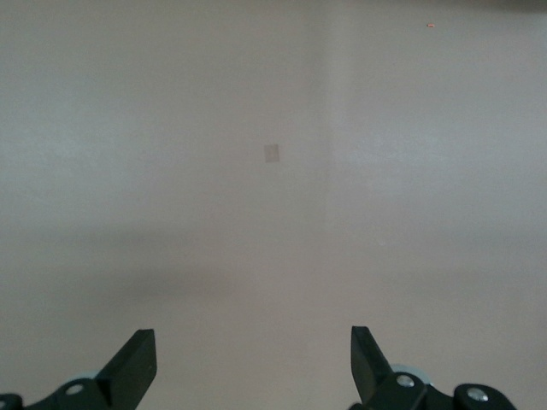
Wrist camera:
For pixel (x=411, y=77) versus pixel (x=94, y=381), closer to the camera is pixel (x=94, y=381).
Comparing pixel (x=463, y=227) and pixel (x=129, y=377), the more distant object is pixel (x=463, y=227).
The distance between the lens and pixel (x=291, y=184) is 561 millimeters.
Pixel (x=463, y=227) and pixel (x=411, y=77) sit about 274 millimeters from each other.
